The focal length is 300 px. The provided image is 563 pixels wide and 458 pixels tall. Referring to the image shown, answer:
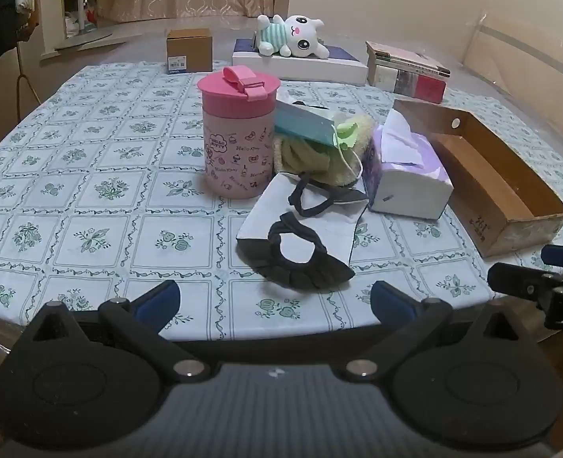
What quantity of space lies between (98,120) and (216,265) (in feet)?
1.37

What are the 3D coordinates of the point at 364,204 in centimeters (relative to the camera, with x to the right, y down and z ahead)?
(9.6, -2.8, 33.2)

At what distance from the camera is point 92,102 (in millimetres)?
517

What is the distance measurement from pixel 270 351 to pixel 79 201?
295 mm

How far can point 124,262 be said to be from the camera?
0.883 feet

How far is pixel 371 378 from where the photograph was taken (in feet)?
0.19

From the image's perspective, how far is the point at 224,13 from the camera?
68.57 inches

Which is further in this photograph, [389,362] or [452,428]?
[389,362]

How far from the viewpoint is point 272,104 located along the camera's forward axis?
0.29m

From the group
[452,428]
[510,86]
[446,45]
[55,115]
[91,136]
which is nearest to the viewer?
[452,428]

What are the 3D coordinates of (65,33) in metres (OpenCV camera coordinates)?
(-1.401, -1.241, 1.203)

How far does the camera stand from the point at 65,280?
242mm

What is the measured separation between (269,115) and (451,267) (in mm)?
272

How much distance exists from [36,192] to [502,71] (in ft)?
6.69

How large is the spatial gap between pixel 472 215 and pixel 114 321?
1.308ft

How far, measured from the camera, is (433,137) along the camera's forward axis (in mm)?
395

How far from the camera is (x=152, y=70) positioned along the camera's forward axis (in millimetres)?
675

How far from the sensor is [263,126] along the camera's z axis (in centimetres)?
30.4

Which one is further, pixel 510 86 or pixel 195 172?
pixel 510 86

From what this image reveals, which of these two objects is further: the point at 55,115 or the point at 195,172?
the point at 55,115

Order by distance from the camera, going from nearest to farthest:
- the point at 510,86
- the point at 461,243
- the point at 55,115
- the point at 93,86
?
the point at 461,243 < the point at 55,115 < the point at 93,86 < the point at 510,86

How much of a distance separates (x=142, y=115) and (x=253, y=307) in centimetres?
43.3

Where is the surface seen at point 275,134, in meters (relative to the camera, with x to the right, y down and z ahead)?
(-0.007, -0.118, 0.360)
